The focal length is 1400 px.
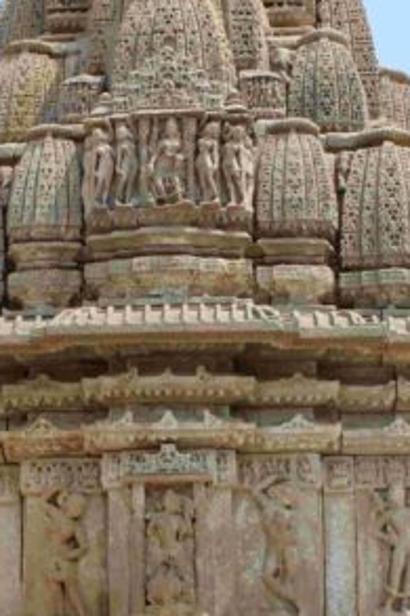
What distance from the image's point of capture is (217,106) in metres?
9.09

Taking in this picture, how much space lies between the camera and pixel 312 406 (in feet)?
28.2

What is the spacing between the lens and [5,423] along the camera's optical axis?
874 centimetres

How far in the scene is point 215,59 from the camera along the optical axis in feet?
30.5

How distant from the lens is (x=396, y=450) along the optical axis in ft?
28.1

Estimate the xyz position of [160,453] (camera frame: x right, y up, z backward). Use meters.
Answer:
(-0.26, -0.86, -8.24)

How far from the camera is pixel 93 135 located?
906 centimetres

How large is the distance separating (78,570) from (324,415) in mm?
1787

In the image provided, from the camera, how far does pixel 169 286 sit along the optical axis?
28.6ft

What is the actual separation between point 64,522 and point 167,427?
895 millimetres

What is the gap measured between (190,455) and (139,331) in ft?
2.60

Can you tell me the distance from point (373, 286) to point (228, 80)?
1.66 metres

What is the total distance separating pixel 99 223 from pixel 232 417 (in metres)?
1.52

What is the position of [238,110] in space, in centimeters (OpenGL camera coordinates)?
(21, 125, -905)

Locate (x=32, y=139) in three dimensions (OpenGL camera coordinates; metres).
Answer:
(-1.15, 1.12, -9.46)

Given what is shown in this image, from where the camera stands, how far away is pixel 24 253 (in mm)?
9063

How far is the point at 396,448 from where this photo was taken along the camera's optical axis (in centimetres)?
855

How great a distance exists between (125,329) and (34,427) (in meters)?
0.87
